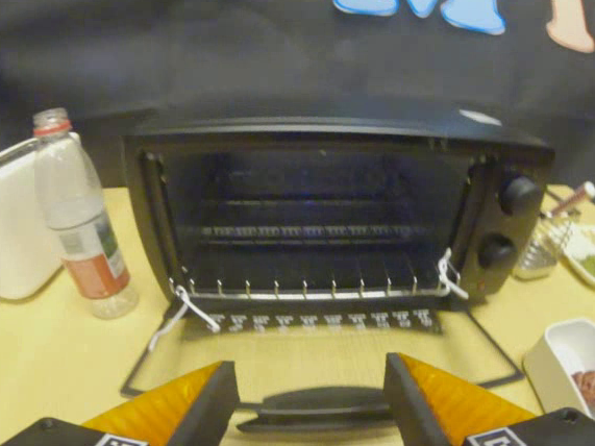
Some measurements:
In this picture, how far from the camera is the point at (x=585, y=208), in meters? about 0.492m
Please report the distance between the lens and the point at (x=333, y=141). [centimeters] about 21.4cm
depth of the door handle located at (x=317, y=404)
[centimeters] about 20.8cm
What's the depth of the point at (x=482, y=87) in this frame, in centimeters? about 51.4cm
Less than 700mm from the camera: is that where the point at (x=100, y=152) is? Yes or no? yes
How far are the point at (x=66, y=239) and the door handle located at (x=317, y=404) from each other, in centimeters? about 25.8cm
